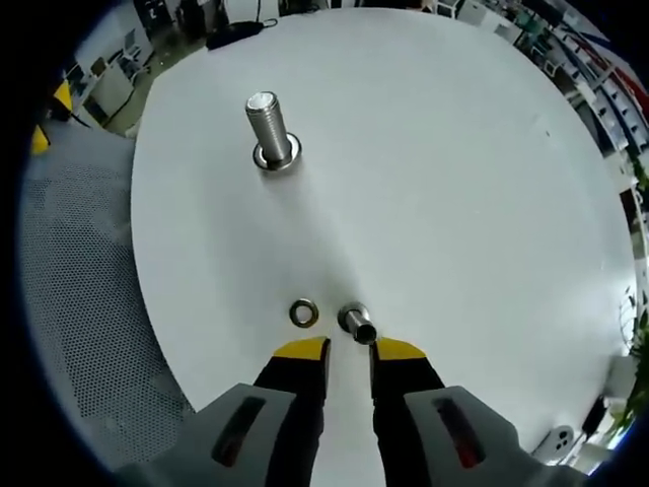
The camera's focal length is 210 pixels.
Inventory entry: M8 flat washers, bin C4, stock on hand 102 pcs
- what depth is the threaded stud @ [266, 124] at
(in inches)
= 4.0
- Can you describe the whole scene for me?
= A two-finger gripper with yellow tips is reaching over a white tabletop with a few small metal parts on it. A threaded part stands upright further away, while a ring and a smaller metal part are near the fingertips. Grey mesh is visible at the left, and a cluttered office or lab fills the background.
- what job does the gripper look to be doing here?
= Probably picking up or assembling small metal hardware
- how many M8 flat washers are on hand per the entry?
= 102 pcs
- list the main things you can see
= Bolt-like metal parts, a metal ring, gripper fingers, white tabletop, mesh chair back, office background
